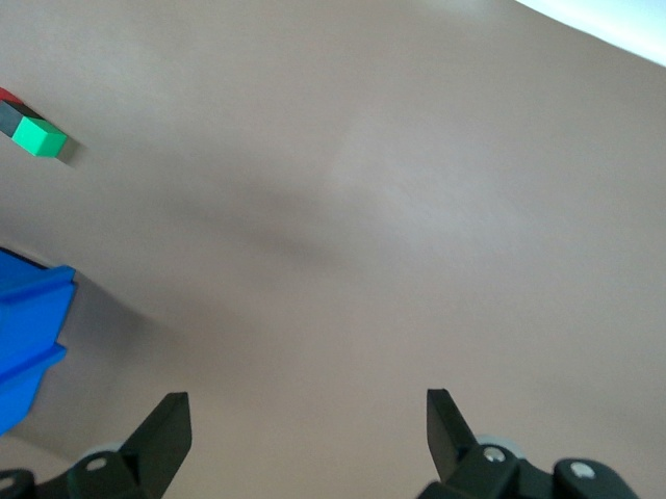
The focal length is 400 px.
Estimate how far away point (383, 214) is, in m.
0.523
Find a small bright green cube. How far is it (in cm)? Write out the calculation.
Position in the image: (35, 134)
Edges: (31, 152), (47, 123)
Size in the image = sqrt((47 - 31)**2 + (152 - 123)**2) = 33 px
Real size ~ 4.3 cm
Depth = focal length * real size / size in the image = 400 * 4.3 / 33 = 52.1 cm
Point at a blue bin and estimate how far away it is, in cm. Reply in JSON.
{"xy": [35, 293], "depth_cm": 48.0}
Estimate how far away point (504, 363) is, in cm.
54.2
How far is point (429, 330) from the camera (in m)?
0.542
